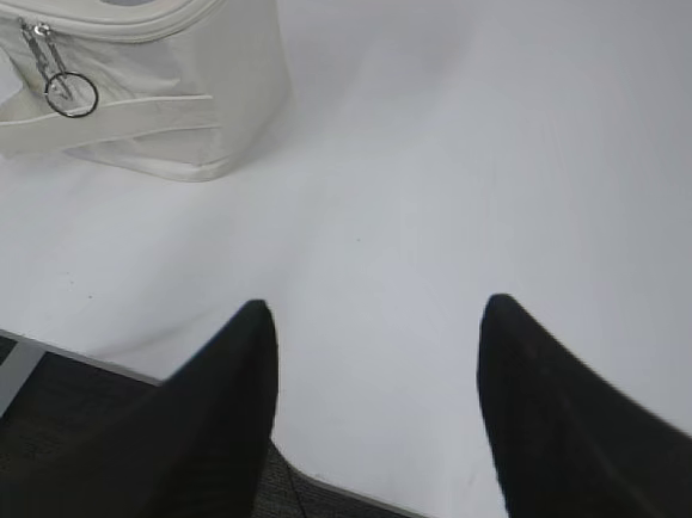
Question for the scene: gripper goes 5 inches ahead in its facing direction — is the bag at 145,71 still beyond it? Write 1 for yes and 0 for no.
1
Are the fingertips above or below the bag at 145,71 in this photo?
The fingertips appear below the bag at 145,71 in the photo.
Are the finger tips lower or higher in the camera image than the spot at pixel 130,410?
The finger tips are higher in the camera image.
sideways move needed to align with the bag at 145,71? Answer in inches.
5.4 inches left or so.
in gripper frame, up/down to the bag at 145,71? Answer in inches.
Estimate: 0.3 inches up.
